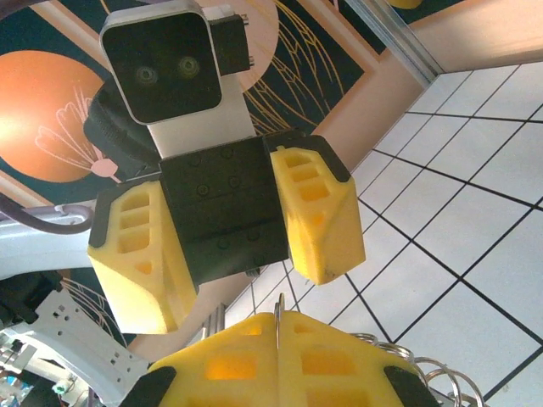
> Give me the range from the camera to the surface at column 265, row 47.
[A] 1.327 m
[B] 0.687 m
[B]
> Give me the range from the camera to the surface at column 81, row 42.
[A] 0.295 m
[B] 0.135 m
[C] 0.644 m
[C]
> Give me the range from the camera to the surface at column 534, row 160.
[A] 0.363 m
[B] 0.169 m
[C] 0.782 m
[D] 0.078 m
[A]
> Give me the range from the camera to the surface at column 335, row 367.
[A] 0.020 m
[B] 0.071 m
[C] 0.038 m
[B]
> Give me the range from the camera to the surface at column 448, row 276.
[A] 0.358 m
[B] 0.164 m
[A]
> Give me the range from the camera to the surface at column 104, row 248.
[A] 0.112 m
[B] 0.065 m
[A]
